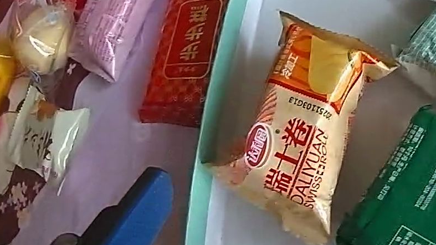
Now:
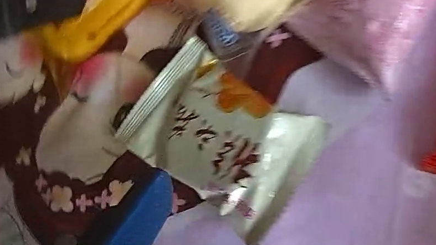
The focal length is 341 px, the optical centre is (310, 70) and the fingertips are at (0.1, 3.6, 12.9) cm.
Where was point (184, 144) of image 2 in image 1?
[27, 146]
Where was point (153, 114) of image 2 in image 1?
[18, 138]
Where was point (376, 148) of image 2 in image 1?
[118, 116]
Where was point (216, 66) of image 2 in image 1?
[40, 98]
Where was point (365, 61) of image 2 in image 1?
[98, 63]
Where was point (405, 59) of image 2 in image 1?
[132, 51]
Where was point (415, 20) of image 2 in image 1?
[120, 23]
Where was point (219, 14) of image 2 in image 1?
[32, 67]
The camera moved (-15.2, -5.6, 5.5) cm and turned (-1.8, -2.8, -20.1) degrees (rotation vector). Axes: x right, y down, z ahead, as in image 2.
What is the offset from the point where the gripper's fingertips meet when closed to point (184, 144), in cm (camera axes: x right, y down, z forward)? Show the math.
Match in image 1: (27, 146)
Lens distortion: too large to triangulate
Depth by eye ≈ 14.1 cm
Right of the camera ≈ -5.6 cm
Down from the camera ≈ 3.3 cm
From the fingertips = (right, down, depth) - fingertips = (-5.6, 3.3, 14.1) - (0.1, 3.6, 12.9) = (-5.7, -0.3, 1.2) cm
If I closed now, would that point be between the fingertips? no
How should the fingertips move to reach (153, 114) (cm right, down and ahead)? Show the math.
Match in image 1: (18, 138)
Lens distortion: too large to triangulate
Depth by eye ≈ 15.3 cm
Right of the camera ≈ -7.7 cm
Down from the camera ≈ 2.1 cm
From the fingertips = (right, down, depth) - fingertips = (-7.7, 2.1, 15.3) - (0.1, 3.6, 12.9) = (-7.8, -1.5, 2.4) cm
If I closed now, would that point be between the fingertips? no
